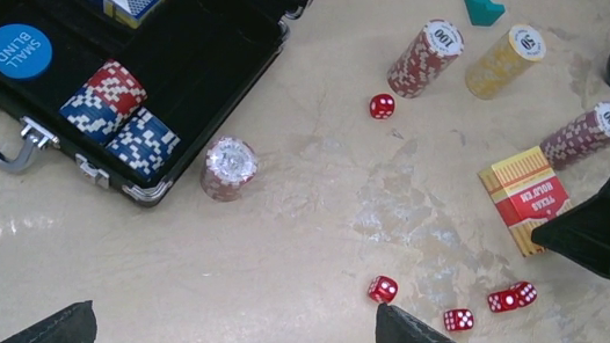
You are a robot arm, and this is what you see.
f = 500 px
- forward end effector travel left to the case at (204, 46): 0.331 metres.
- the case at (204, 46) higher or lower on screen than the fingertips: Higher.
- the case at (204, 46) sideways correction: Left: 0.041 metres.
